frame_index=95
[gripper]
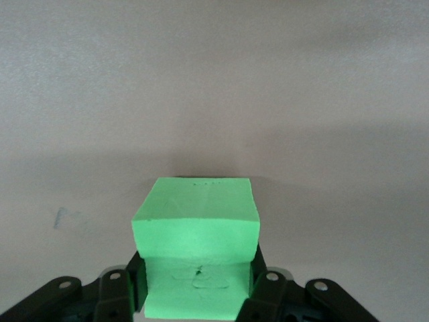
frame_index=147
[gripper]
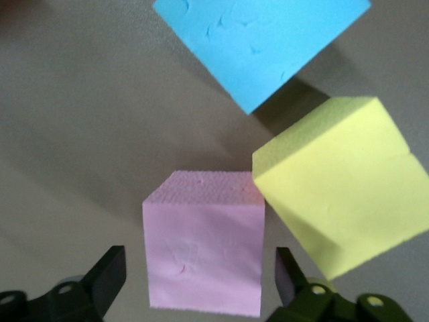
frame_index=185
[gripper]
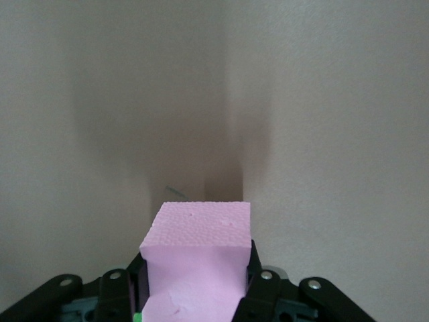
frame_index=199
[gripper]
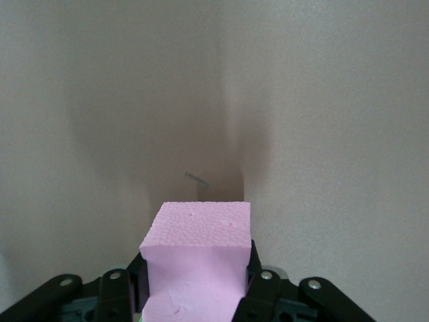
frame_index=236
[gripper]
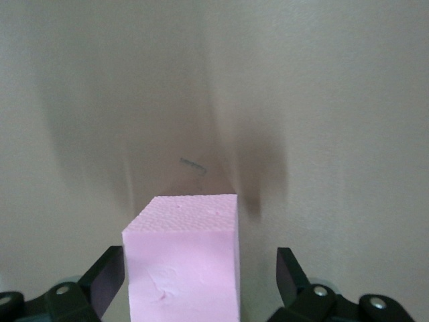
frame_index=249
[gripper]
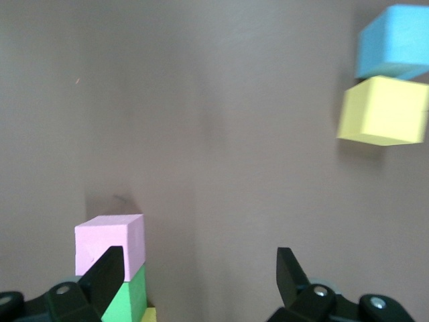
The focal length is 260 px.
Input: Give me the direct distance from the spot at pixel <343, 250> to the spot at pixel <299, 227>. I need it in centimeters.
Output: 6.4
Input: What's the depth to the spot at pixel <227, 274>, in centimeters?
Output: 33.7
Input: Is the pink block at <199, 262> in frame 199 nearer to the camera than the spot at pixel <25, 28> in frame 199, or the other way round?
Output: pink block at <199, 262> in frame 199
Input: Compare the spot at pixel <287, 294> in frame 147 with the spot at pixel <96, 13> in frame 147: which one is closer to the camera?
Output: spot at pixel <287, 294> in frame 147
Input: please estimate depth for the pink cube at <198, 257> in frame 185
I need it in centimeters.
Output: 12.0
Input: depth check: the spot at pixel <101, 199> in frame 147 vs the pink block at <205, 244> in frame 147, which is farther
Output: spot at pixel <101, 199> in frame 147
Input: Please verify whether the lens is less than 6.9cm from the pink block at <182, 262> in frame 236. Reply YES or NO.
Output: NO
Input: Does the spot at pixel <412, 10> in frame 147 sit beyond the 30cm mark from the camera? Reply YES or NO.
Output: NO
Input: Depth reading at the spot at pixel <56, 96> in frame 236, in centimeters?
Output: 18.1
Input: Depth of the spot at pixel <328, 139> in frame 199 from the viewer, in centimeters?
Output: 18.0
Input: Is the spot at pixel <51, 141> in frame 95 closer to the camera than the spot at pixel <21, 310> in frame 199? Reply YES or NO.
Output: NO
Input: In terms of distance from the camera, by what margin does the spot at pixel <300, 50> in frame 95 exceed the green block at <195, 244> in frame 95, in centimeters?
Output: 4.1
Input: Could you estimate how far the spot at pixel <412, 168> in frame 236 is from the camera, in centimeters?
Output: 16.9
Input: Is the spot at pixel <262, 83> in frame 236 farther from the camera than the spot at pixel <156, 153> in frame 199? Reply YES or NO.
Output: NO
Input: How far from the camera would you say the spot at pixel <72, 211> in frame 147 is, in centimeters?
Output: 20.4
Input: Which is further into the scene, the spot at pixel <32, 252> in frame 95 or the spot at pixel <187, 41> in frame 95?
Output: spot at pixel <32, 252> in frame 95
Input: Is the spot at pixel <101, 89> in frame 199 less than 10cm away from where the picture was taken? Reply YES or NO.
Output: NO
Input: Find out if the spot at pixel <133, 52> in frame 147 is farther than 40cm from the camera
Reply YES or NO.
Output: NO
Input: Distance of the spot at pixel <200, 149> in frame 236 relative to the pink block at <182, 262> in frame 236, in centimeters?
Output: 7.9
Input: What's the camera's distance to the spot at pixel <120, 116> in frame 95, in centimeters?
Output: 18.0
